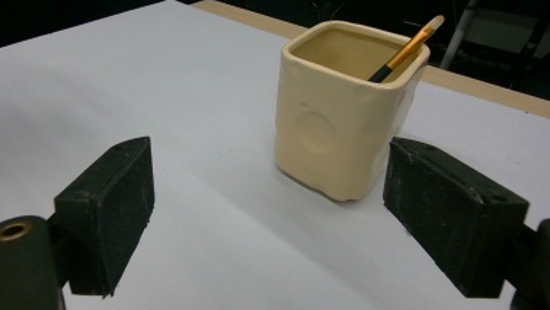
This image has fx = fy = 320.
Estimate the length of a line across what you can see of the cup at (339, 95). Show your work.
True size ~ 12.9 cm
Edges: (306, 184), (365, 27)
Size in pixels = sqrt((365 - 306)**2 + (184 - 27)**2) = 168 px
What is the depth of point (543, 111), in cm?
37.1
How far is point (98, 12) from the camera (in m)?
1.048
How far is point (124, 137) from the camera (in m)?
0.314
